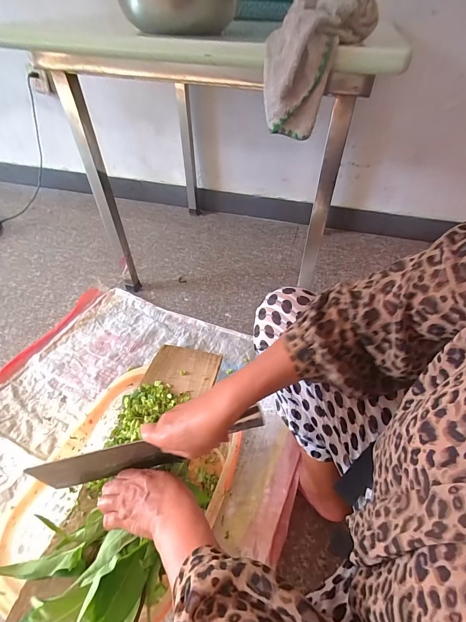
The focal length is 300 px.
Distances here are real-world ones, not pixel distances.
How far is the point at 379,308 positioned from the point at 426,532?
0.21 metres

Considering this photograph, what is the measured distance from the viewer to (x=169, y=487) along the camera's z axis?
1.185 feet

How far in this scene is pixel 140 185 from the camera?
1.63 metres

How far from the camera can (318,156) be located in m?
1.32

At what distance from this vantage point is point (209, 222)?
156.1cm

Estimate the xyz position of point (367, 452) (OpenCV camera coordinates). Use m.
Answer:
(0.185, 0.196, 0.390)

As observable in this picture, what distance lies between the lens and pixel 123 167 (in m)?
1.57

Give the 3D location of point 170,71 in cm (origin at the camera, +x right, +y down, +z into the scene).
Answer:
(-12.5, -47.4, 66.7)

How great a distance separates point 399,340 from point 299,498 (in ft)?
1.66

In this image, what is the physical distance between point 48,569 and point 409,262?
0.56 metres

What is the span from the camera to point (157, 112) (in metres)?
1.24

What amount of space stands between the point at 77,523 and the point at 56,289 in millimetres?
982

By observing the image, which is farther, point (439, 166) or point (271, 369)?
point (439, 166)

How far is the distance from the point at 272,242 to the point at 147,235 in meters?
0.59

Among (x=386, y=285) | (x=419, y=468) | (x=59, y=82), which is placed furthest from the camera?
(x=59, y=82)

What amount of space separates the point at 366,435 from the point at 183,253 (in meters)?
1.12

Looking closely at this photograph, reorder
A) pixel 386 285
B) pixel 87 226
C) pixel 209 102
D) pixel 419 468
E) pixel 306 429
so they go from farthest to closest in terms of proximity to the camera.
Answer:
pixel 87 226 > pixel 209 102 > pixel 306 429 > pixel 386 285 > pixel 419 468

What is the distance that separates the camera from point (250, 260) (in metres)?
1.33

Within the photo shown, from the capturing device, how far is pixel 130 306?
1.09m

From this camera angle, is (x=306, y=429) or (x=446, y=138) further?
(x=446, y=138)

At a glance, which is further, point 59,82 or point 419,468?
point 59,82

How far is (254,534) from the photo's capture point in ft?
1.83

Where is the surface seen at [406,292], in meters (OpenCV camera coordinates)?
(0.168, -0.016, 0.291)
